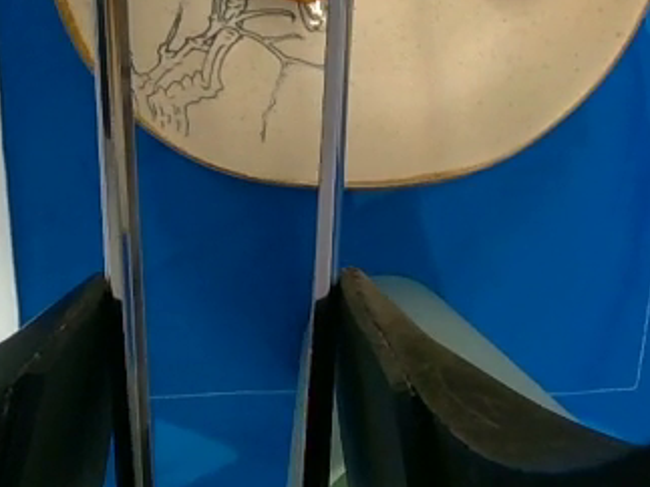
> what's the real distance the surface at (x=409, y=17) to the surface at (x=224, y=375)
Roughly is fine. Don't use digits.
Fifteen centimetres.
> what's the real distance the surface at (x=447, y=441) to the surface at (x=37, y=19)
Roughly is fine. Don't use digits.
Twenty-three centimetres.
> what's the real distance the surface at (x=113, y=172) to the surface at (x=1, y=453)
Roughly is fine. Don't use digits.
Twenty-one centimetres.
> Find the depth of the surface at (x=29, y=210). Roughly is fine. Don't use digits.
Twenty-eight centimetres.
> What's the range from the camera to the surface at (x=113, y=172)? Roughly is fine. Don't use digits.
Twenty-seven centimetres.
